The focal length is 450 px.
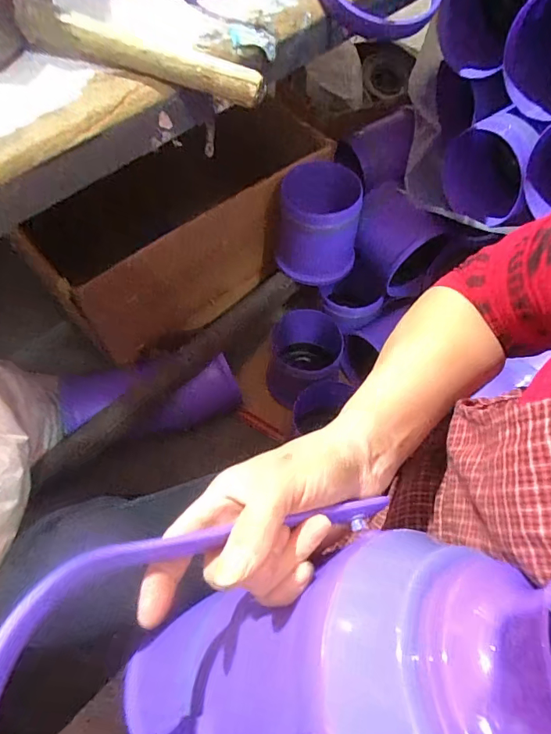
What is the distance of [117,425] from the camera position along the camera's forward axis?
823 mm

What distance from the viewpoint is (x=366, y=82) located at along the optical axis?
103.4 cm

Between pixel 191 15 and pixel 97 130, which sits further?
pixel 191 15

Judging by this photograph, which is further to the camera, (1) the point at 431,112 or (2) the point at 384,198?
(2) the point at 384,198

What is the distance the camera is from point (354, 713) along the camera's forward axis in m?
0.192

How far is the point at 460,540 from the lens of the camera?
0.904 feet

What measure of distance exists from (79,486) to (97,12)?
64.2cm

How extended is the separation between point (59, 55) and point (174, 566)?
491mm

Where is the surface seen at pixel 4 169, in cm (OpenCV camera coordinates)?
(-22.3, -16.1, 39.1)

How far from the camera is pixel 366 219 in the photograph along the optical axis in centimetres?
86.6

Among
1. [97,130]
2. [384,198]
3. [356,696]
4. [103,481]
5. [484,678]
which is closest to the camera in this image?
[484,678]

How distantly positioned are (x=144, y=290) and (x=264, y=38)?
0.432 meters

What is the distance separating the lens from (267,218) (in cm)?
84.5

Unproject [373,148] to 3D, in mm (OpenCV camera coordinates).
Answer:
(195, -426, 924)

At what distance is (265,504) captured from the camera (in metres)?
0.220

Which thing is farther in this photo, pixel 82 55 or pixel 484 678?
pixel 82 55

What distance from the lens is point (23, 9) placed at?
444 millimetres

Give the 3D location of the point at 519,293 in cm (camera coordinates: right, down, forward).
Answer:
(16.4, -4.8, 30.4)

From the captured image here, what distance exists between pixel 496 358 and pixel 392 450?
125mm

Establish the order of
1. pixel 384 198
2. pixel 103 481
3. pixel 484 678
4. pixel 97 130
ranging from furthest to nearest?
pixel 384 198
pixel 103 481
pixel 97 130
pixel 484 678

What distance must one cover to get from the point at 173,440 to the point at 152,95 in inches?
23.99

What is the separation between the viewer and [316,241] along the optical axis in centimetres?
82.5

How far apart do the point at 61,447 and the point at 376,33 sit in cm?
73.3
